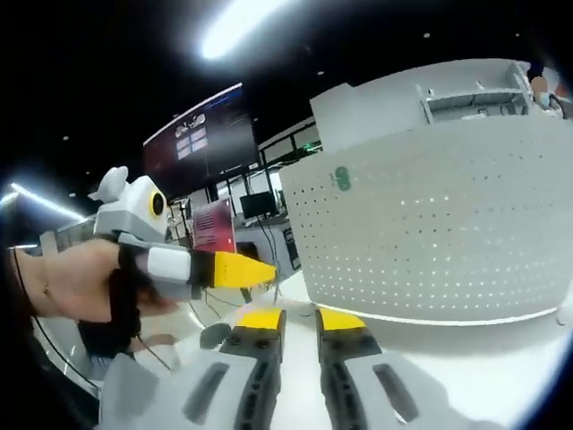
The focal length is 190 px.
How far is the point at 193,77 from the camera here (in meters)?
1.624

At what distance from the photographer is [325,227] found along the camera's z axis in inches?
15.67

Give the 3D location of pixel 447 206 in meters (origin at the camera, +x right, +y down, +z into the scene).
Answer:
(0.232, -0.021, 0.228)

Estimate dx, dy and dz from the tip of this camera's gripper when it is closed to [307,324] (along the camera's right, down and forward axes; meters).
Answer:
(0.011, 0.199, 0.284)

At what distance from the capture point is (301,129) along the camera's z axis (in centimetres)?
381.1

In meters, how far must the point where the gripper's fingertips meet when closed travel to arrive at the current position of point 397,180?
0.242

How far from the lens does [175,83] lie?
1.590 metres

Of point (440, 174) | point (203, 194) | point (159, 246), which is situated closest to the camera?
point (159, 246)

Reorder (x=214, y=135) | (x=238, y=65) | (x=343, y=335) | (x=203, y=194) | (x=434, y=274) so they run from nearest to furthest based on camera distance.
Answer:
(x=343, y=335) < (x=434, y=274) < (x=214, y=135) < (x=238, y=65) < (x=203, y=194)

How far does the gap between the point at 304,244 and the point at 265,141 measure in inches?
180.94

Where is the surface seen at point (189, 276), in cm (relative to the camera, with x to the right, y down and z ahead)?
(-7.3, 3.8, 10.9)

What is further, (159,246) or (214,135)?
(214,135)

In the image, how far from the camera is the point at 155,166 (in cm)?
65.5

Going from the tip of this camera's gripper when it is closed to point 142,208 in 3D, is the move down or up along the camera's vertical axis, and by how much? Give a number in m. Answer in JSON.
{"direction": "up", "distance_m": 0.066}

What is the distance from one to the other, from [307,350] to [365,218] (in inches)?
11.49

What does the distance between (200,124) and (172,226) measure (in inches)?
168.07

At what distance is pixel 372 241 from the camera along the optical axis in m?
0.335

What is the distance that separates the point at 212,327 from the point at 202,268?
1.398 feet

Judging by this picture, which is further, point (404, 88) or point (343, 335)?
point (404, 88)

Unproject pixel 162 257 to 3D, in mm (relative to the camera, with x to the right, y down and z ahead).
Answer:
(-90, 25, 100)

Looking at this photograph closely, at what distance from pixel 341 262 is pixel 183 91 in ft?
9.497

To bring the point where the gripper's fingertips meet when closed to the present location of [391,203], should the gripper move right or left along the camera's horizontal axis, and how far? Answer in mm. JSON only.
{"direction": "right", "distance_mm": 147}

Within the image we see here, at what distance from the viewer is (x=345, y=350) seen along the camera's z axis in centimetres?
6.5

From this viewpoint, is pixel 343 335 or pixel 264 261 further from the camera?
pixel 264 261

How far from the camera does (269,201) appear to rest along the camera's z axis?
3139 mm

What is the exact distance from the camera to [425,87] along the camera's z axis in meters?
1.684
